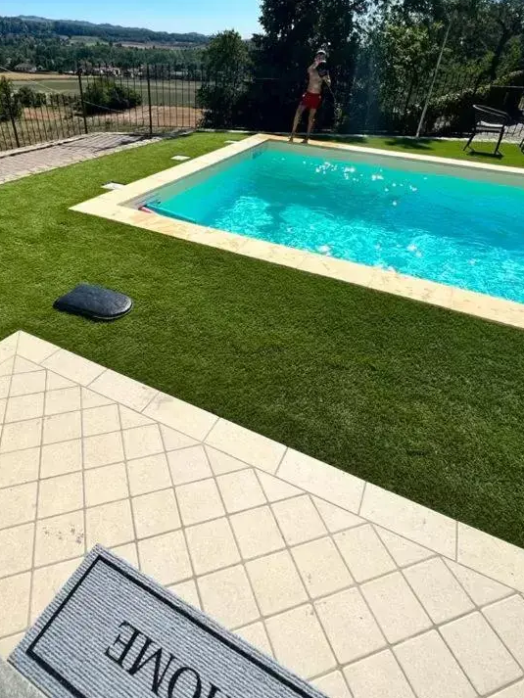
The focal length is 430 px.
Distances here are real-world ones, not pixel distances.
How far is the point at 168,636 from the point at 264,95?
1545 centimetres

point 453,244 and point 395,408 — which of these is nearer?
point 395,408

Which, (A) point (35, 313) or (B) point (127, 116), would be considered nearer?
(A) point (35, 313)

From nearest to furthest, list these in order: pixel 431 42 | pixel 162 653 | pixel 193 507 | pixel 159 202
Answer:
pixel 162 653 → pixel 193 507 → pixel 159 202 → pixel 431 42

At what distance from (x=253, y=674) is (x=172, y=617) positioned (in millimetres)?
450

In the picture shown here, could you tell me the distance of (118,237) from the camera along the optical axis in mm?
5695

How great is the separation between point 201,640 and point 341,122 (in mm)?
15438

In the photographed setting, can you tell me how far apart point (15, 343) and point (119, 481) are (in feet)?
6.24

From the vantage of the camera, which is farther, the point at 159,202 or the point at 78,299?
the point at 159,202

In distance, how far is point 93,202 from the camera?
659cm

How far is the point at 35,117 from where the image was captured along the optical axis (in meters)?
24.9

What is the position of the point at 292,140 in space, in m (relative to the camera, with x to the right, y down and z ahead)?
(0.80, -5.73, 11.47)

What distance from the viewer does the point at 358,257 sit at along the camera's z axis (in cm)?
774

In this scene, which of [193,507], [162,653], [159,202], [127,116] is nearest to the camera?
[162,653]

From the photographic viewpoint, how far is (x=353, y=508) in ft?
9.57

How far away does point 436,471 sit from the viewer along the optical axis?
3202mm

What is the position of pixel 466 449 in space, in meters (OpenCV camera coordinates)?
(1.43, 0.69, 3.36)

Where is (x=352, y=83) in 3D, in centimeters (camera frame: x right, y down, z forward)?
(296, -885, 1395)

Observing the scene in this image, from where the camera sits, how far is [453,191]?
1012 centimetres

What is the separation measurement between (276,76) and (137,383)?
553 inches

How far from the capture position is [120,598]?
234 cm

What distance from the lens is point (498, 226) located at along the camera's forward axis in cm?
897

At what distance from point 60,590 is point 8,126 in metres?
26.3
